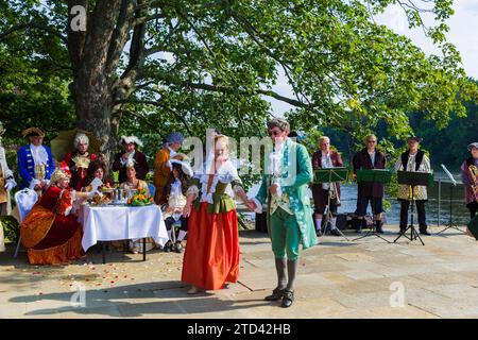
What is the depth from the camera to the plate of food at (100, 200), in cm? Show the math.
Edge pixels: (88, 201), (110, 200)
Actual span across the view ~ 33.2 cm
Span in pixels = sqrt((110 - 88)**2 + (201 - 200)**2) = 22 px
Focal length ~ 560 px
Depth = focal length * actual span / span in pixels = 560 * 33.2 / 22 = 845.1 cm
